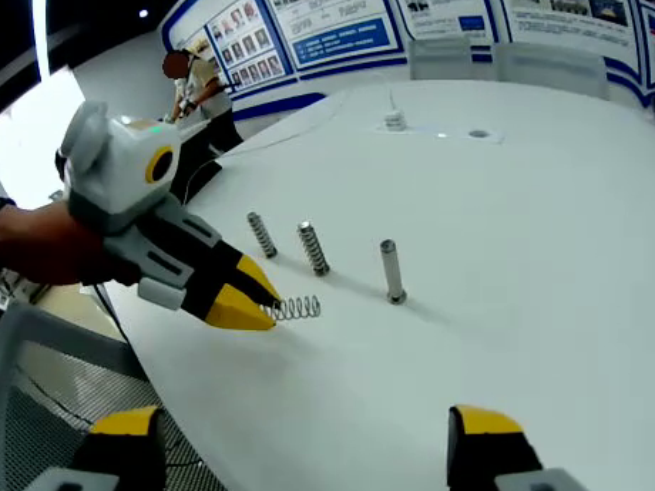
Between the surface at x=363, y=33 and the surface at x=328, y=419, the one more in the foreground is the surface at x=328, y=419.
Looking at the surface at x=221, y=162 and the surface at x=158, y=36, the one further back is the surface at x=158, y=36.
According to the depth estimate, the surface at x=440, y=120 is 0.57 meters from the camera.
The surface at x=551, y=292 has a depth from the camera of 0.20 meters.
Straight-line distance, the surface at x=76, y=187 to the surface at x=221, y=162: 0.68 meters.
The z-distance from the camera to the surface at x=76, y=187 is 0.14 meters.
